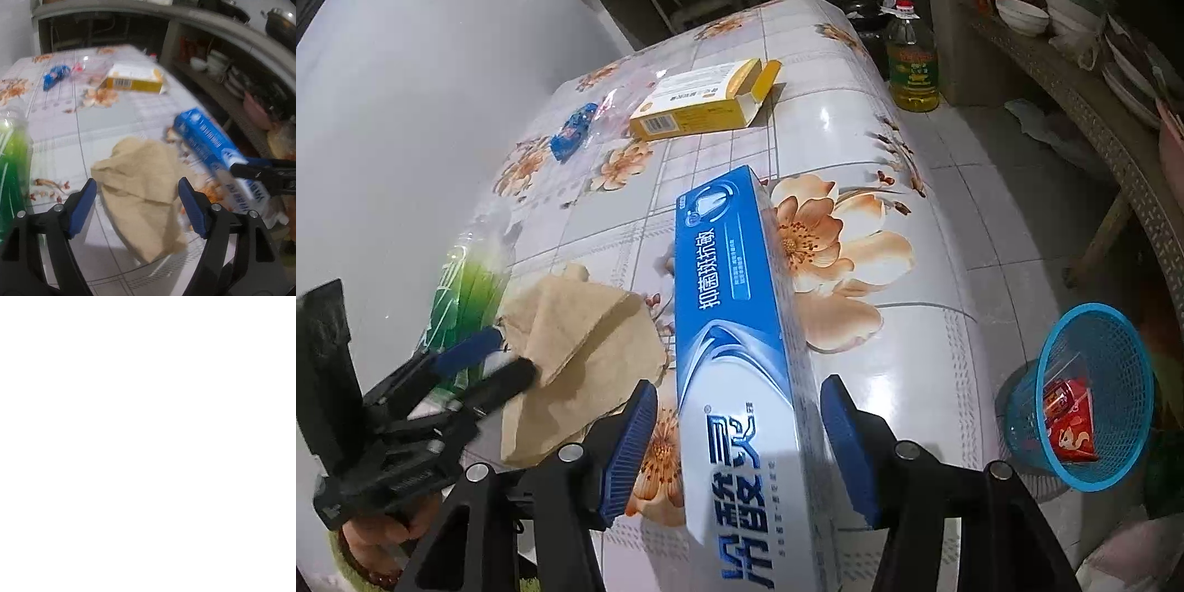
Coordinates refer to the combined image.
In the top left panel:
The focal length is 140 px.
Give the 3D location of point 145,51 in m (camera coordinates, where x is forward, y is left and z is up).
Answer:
(1.021, 0.007, 0.848)

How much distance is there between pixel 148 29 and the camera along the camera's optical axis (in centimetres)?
107.1

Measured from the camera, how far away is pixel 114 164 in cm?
12.6

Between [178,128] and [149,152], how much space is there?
0.105 meters

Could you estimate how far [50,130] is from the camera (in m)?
0.178

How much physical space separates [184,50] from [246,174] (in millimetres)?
998

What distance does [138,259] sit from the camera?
0.111 meters

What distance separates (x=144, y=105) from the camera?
25.7 cm

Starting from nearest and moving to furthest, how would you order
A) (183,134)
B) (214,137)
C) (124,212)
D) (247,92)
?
(124,212) → (214,137) → (183,134) → (247,92)

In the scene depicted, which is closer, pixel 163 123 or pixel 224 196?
pixel 224 196

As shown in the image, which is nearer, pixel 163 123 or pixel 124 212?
pixel 124 212

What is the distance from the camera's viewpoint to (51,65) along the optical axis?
31.5cm

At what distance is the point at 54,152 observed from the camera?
0.524 ft

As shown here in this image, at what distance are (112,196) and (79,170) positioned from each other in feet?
0.200

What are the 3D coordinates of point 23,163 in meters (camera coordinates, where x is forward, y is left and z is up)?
(0.115, 0.146, -0.020)

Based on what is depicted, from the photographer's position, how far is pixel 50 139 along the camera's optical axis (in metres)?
0.169

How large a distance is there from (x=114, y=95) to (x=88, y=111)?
0.066m

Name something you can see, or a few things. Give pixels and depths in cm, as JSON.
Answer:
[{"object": "crumpled tan paper napkin", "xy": [144, 181], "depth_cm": 12.8}]
